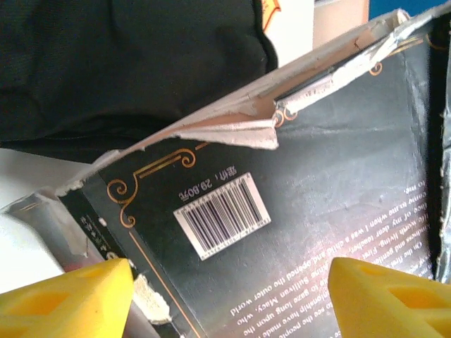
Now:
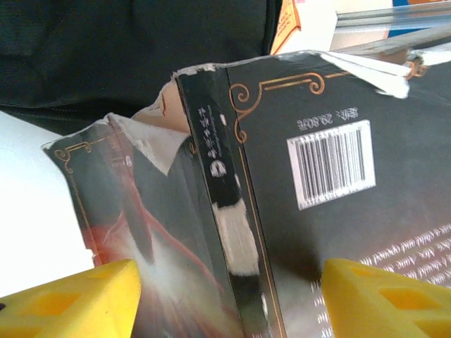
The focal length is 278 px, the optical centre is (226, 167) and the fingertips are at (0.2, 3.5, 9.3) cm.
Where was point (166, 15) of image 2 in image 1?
[148, 18]
